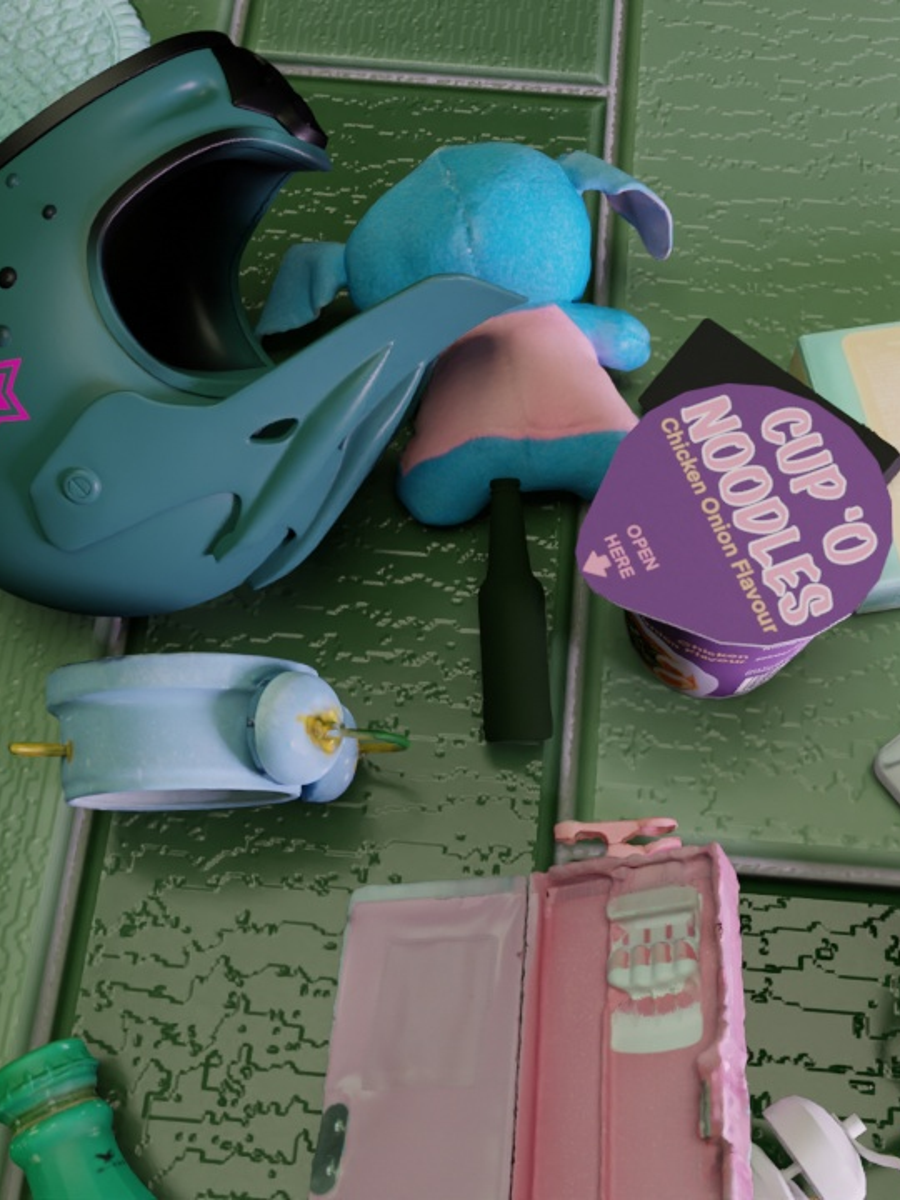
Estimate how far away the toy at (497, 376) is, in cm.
76.5
